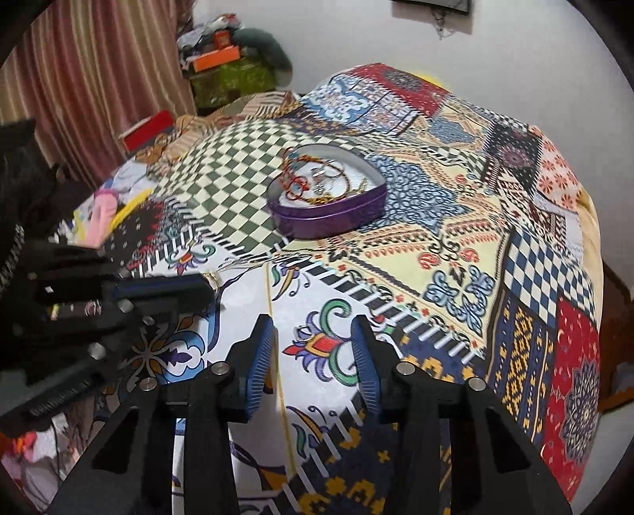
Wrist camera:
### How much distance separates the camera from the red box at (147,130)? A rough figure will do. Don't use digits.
eight hundred fifty-four millimetres

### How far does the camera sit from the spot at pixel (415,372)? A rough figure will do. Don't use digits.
seventy-two millimetres

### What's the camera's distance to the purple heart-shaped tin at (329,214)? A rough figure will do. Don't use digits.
one hundred eighty-two millimetres

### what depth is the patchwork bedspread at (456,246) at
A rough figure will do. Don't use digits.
one hundred fifty-seven millimetres

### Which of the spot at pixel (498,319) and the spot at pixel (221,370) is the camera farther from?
the spot at pixel (498,319)

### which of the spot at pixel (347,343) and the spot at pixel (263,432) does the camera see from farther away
the spot at pixel (347,343)

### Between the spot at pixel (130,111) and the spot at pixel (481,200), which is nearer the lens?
the spot at pixel (481,200)

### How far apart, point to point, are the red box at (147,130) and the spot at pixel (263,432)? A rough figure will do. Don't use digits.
one thousand two hundred eighty-one millimetres

